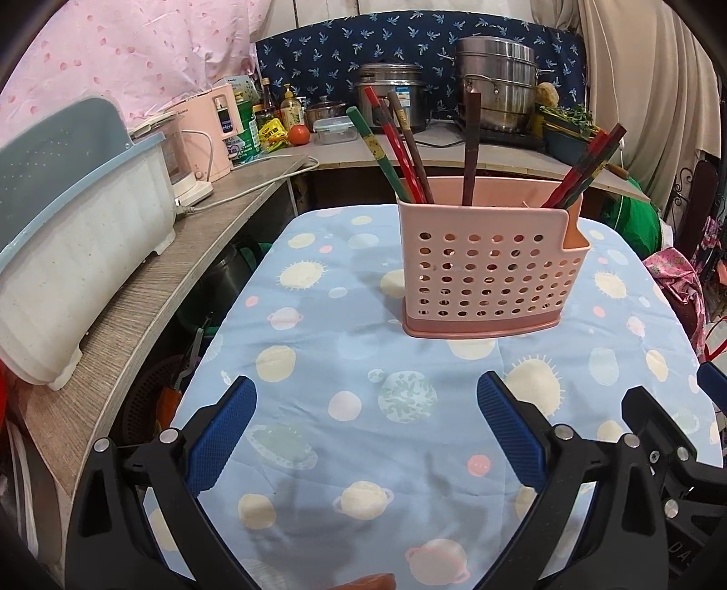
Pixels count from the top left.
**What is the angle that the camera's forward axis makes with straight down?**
47 degrees

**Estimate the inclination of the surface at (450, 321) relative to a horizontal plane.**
86 degrees

